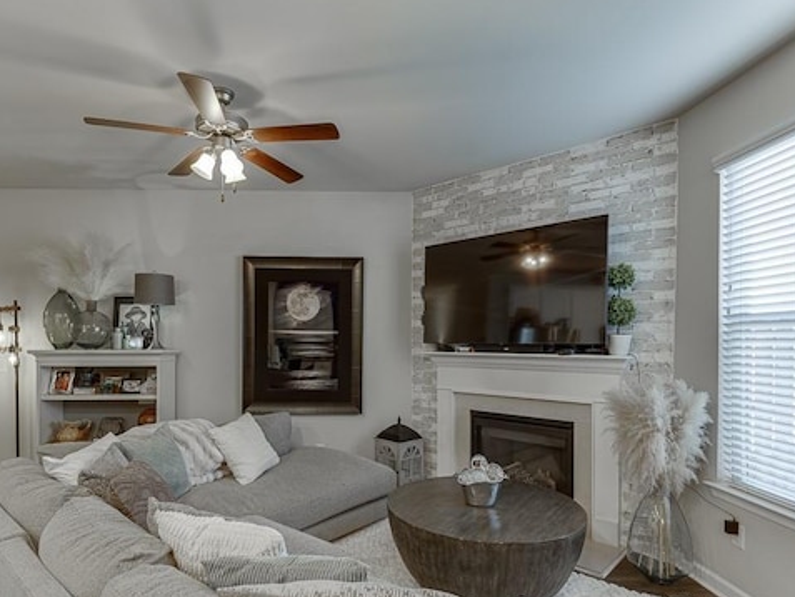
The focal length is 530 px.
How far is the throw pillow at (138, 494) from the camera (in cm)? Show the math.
Edges: (128, 462), (173, 500)
Actual size ≈ 23.0 cm
Size in the image = √((173 - 128)² + (500 - 462)²) = 59 px
Distance from the camera = focal length × actual size / size in the image = 530 × 23.0 / 59 = 206.6 cm
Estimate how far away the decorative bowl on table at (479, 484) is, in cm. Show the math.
Edges: (494, 462), (468, 505)
Actual size ≈ 25.6 cm
Size in the image = √((494 - 468)² + (505 - 462)²) = 50 px
Distance from the camera = focal length × actual size / size in the image = 530 × 25.6 / 50 = 271.4 cm
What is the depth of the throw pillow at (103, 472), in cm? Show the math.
Edges: (115, 441), (96, 496)
Actual size ≈ 26.0 cm
Size in the image = √((115 - 96)² + (496 - 441)²) = 58 px
Distance from the camera = focal length × actual size / size in the image = 530 × 26.0 / 58 = 237.6 cm
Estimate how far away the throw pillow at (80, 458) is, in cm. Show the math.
Edges: (42, 466), (118, 439)
Actual size ≈ 38.2 cm
Size in the image = √((118 - 42)² + (466 - 439)²) = 81 px
Distance from the camera = focal length × actual size / size in the image = 530 × 38.2 / 81 = 250.0 cm
